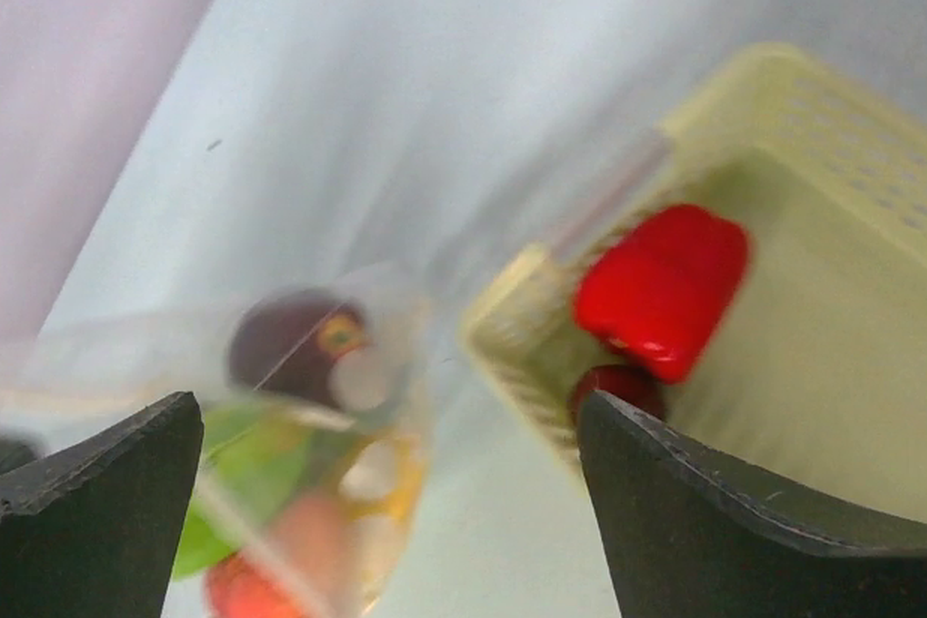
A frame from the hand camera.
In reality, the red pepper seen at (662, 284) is 6.0 cm wide.
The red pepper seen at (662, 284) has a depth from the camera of 30.9 cm.
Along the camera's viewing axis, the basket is 32.4 cm out.
